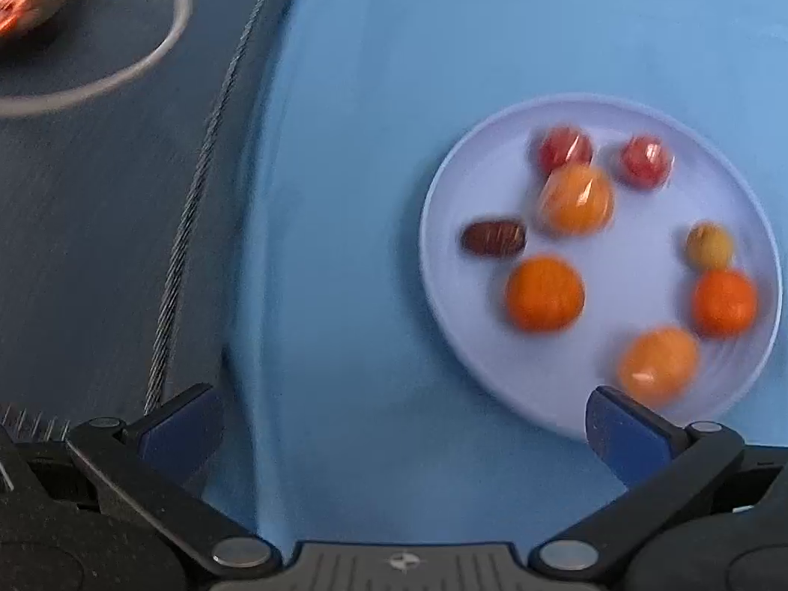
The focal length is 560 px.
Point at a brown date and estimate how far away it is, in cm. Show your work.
Pixel: (492, 237)
Opposite edges: (459, 238), (525, 238)
Apparent span = 525 − 459 = 66 px
Actual span ≈ 3.4 cm
Depth = focal length × actual span ÷ apparent span = 560 × 3.4 ÷ 66 = 28.8 cm
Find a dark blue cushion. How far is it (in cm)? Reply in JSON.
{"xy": [49, 219], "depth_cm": 17.3}
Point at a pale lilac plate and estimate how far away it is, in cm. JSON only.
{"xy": [448, 212], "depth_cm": 29.2}
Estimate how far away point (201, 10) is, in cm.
26.9
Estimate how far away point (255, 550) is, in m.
0.061
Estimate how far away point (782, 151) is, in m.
0.323
